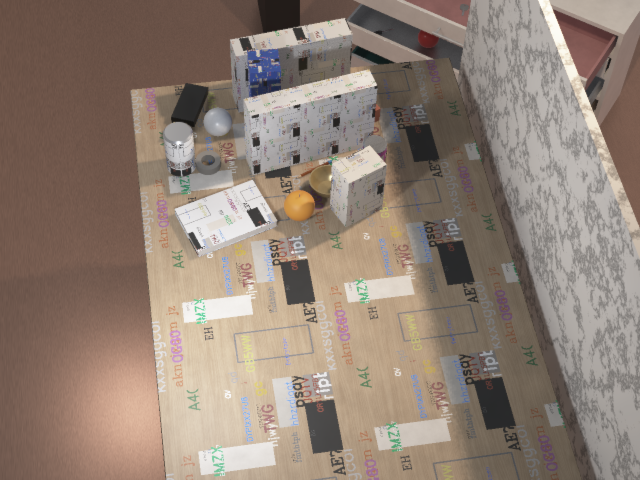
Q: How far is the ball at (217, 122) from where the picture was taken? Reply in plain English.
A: Along the camera's viewing axis, the ball at (217, 122) is 270 cm out.
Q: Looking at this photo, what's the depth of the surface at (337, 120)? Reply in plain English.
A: The surface at (337, 120) is at a depth of 263 cm.
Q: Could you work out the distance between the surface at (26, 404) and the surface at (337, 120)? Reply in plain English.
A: The 3D distance between the surface at (26, 404) and the surface at (337, 120) comes to 137 cm.
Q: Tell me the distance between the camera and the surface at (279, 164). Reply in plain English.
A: In camera coordinates, the surface at (279, 164) has a depth of 269 cm.
